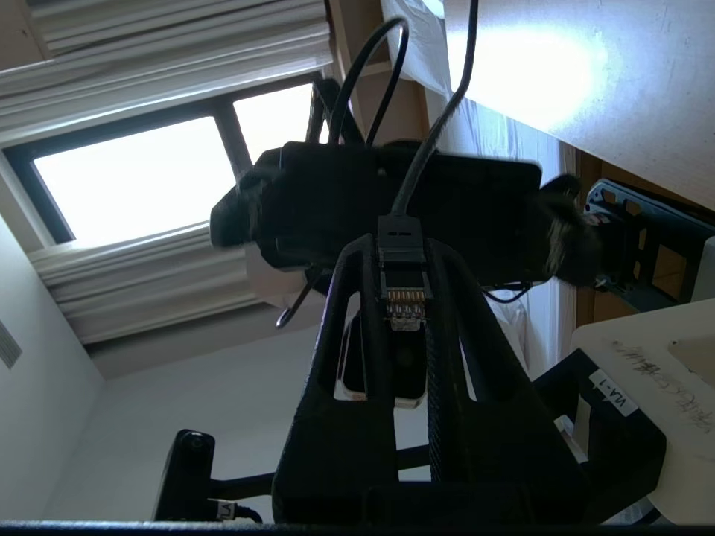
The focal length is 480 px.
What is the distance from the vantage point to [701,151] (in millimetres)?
474

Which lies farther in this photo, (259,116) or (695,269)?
(259,116)

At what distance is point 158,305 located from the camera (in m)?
2.808

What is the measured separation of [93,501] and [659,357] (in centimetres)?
254.7

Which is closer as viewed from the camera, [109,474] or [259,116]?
[109,474]

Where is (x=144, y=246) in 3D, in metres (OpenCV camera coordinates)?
(-1.152, -0.115, 2.603)

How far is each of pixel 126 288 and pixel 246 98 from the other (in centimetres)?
125.0

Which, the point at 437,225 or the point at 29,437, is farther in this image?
the point at 29,437

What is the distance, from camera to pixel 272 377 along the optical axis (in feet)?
9.114

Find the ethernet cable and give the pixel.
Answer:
[403,294]

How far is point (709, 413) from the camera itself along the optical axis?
274 millimetres

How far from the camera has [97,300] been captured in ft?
8.932

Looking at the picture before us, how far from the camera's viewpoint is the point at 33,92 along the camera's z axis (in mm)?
2229

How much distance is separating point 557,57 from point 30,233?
8.911 feet

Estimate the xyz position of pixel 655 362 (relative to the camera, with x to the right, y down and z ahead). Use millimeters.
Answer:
(196, 62, 318)

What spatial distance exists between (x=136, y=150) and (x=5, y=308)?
39.21 inches

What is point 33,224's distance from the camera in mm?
2520

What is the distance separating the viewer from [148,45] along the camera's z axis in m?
2.235
